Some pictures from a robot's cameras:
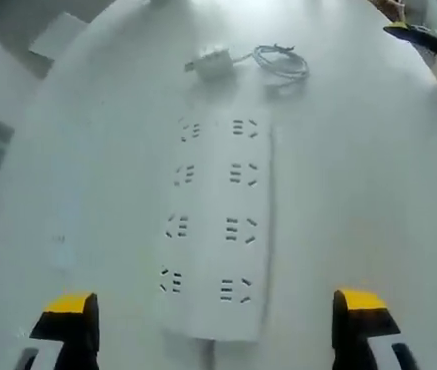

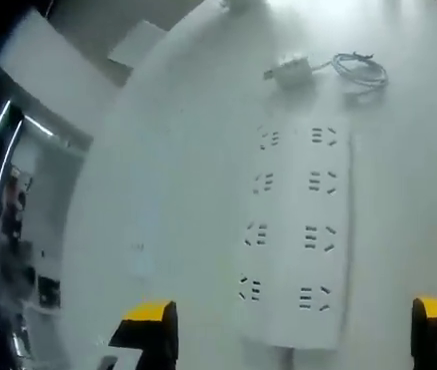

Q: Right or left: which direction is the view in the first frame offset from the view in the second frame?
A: right
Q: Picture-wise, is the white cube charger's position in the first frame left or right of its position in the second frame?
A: left
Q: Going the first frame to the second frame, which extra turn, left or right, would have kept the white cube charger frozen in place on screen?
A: right
